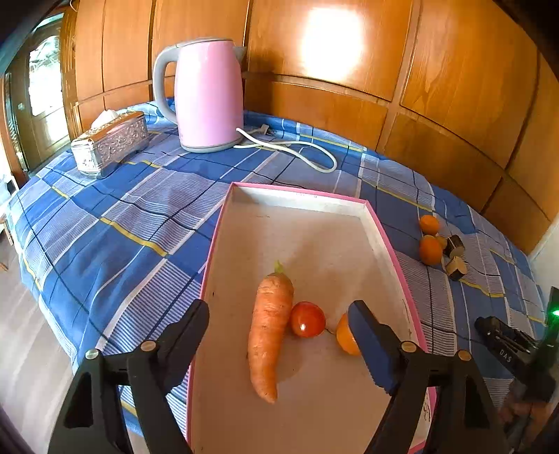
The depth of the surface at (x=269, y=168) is 0.358 m.
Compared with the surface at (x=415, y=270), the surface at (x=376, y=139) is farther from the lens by 0.197 m.
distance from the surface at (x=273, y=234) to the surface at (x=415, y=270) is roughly 0.196 m
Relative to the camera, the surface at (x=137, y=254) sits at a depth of 0.202 m.
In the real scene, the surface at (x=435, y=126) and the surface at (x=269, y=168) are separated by 0.421 m, point to point.
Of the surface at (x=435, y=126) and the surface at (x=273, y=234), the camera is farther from the surface at (x=435, y=126).
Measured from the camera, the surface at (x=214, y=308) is 0.175 m away.
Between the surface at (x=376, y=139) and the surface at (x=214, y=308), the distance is 0.508 m.
